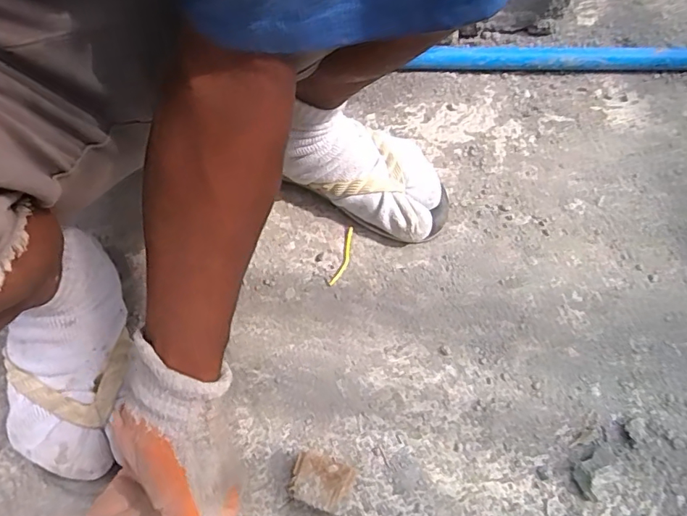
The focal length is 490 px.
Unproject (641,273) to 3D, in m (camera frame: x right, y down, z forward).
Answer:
(0.295, 0.015, 0.486)

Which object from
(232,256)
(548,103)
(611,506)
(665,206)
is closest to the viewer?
(232,256)

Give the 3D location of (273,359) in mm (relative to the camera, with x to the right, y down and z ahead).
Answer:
(-64, 93, 451)

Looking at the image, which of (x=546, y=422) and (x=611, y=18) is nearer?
(x=546, y=422)

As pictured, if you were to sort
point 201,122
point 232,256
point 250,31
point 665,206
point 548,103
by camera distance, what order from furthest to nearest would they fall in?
point 548,103
point 665,206
point 232,256
point 201,122
point 250,31

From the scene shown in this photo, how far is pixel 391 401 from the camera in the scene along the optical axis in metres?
0.43

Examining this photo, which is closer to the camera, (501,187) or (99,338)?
(99,338)

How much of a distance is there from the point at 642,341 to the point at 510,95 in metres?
0.33

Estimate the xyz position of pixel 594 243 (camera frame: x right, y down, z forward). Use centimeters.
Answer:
(25.7, -1.5, 50.4)

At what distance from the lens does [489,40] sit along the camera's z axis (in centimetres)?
65.5

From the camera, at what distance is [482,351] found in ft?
1.49

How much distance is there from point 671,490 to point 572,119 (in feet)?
1.31

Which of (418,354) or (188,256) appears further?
(418,354)

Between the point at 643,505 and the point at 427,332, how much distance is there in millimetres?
216

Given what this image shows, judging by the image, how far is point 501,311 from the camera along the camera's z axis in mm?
470

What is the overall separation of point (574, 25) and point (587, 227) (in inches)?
12.50

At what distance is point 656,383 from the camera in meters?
0.43

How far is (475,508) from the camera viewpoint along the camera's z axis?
0.39 metres

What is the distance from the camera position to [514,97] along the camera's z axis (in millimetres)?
607

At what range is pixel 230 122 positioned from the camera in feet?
0.86

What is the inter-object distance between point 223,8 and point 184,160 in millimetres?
89

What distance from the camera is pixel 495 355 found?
0.45m

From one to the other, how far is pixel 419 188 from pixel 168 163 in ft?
0.92
